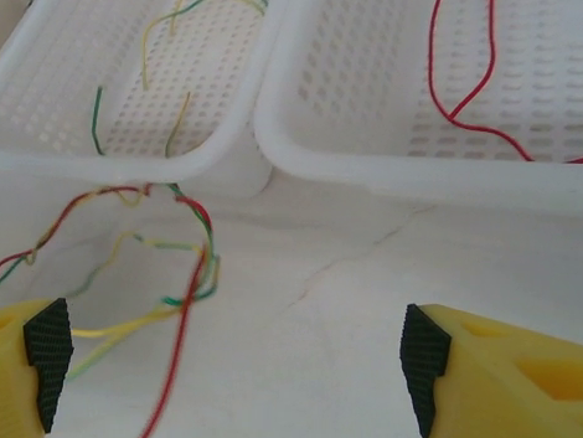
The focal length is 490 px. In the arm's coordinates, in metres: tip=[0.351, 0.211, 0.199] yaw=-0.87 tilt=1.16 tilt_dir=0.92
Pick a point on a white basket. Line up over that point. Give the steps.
White basket: pixel (346, 113)
Spot straight below the gripper: (414, 435)
Offset right in the image ≈ 0.005 m (measured in the arm's xy plane; from this camera angle, the point appears left of the landing spot)
Offset up in the image ≈ 0.154 m
Image right, in the arm's axes = (cos(yaw), sin(yaw)) = (cos(-0.87), sin(-0.87)) = (0.645, -0.764)
Image up, in the arm's axes = (-sin(yaw), cos(yaw)) = (0.764, 0.645)
Move = offset right * image right + offset up * image up = 0.005 * (0.645, -0.764) + 0.154 * (0.764, 0.645) = (0.121, 0.096) m
Target = tip + move = (0.351, 0.211) + (0.121, 0.096) = (0.472, 0.307) m
Distance to move = sqrt(0.121^2 + 0.096^2) = 0.154 m
Already lined up (within 0.02 m)? 0.154 >= 0.02, so no
